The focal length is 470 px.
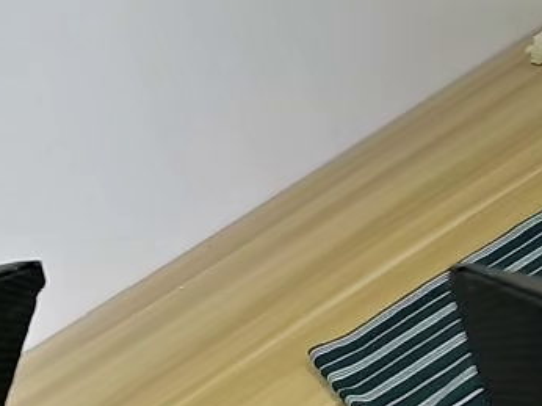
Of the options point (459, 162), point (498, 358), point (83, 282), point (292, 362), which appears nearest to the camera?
point (498, 358)

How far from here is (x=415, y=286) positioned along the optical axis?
374mm

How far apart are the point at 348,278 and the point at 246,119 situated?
380mm

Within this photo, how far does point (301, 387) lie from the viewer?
33.3cm

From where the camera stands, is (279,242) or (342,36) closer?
(279,242)

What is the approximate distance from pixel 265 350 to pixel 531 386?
0.340m

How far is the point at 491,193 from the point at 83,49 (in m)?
0.550

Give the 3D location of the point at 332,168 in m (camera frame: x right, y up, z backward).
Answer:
(0.096, 0.054, -0.755)

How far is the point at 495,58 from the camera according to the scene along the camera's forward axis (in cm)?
85.4

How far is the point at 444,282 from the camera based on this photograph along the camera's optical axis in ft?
1.170

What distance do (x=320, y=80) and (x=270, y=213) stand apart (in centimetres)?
23.1

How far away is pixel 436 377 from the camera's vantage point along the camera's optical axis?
28.0 centimetres

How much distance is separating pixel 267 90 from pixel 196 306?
0.367 m

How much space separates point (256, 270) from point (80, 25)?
423mm

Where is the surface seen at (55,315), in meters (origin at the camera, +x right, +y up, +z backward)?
(-0.331, -0.173, -0.702)

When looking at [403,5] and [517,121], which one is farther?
[403,5]

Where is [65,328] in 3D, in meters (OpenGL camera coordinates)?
(-0.322, -0.196, -0.714)

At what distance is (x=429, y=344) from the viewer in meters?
0.307

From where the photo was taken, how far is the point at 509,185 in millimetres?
446

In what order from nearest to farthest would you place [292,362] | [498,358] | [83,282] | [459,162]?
[498,358], [292,362], [459,162], [83,282]

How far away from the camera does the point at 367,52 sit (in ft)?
2.575

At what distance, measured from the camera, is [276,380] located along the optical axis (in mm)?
354

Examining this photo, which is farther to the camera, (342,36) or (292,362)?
(342,36)
